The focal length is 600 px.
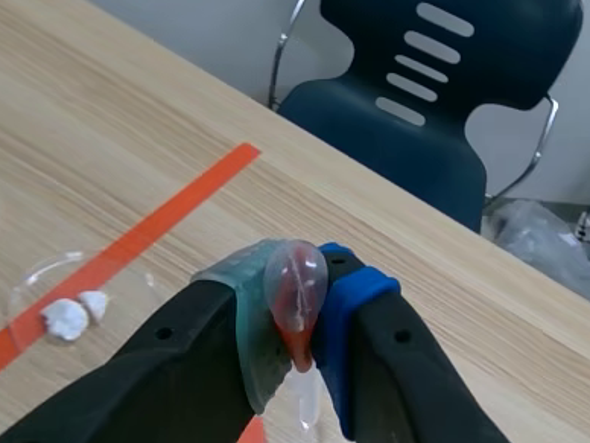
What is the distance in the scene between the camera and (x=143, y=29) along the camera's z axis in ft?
3.964

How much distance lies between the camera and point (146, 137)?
0.525m

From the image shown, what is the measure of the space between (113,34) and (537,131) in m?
1.153

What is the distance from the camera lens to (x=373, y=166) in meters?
1.076

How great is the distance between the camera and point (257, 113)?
593 mm

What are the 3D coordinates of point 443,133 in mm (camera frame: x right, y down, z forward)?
(304, -180, 1207)

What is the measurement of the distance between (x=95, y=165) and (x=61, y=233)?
2.95 inches

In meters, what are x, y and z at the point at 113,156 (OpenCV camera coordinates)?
(-0.145, -0.052, 0.498)

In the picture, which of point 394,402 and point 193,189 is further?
point 193,189

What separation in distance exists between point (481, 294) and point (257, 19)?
32.99 inches

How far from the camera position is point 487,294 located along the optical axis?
1.686 feet

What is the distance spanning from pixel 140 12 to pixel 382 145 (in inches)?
20.67

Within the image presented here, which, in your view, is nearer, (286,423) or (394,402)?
(394,402)

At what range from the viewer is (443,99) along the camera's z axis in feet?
3.833

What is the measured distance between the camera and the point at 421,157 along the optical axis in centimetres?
113.3

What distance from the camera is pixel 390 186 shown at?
1.889 feet
